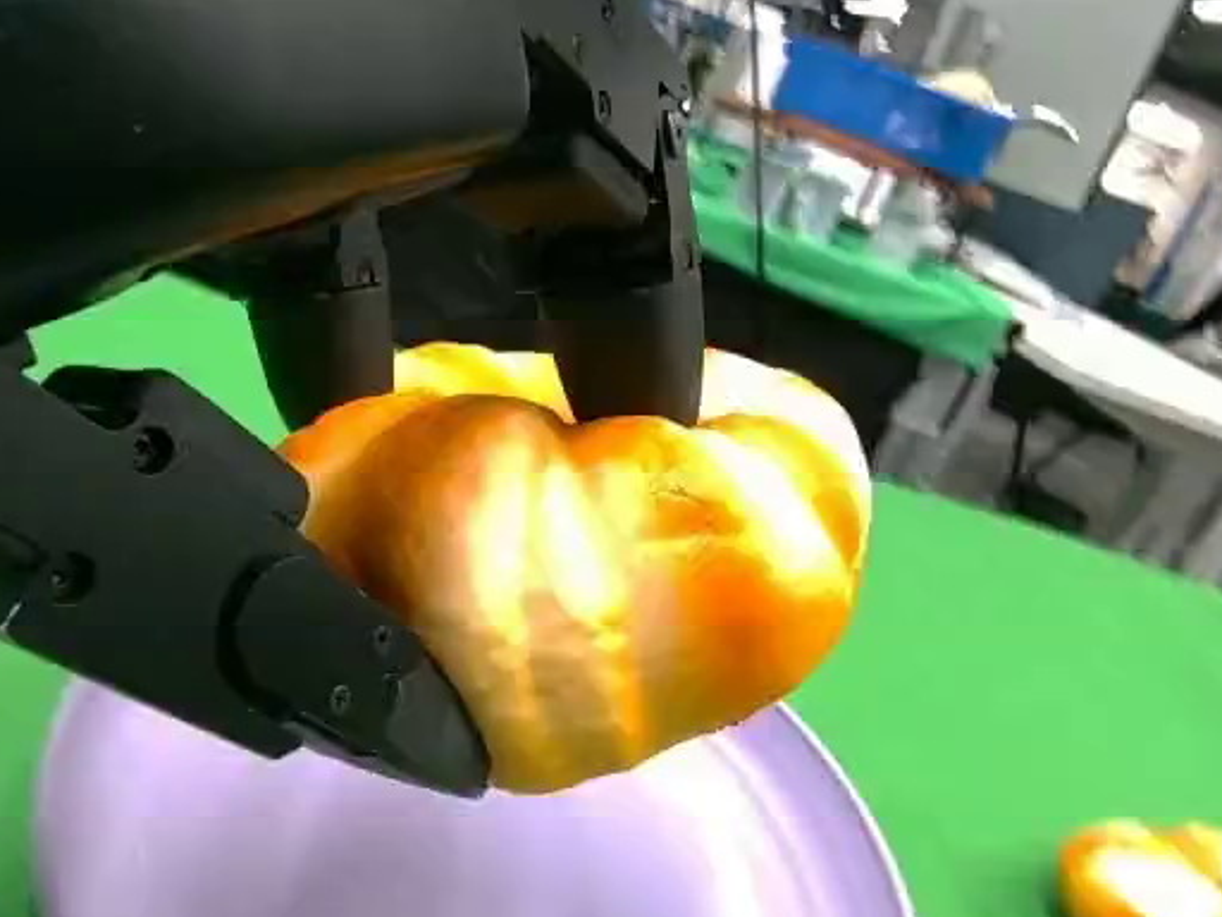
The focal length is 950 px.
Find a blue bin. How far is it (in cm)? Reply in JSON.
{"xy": [893, 99], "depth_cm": 93.8}
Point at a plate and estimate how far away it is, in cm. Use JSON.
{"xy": [488, 872], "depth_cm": 21.5}
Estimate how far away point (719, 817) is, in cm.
25.2
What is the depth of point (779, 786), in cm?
26.1
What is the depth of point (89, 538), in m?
0.079
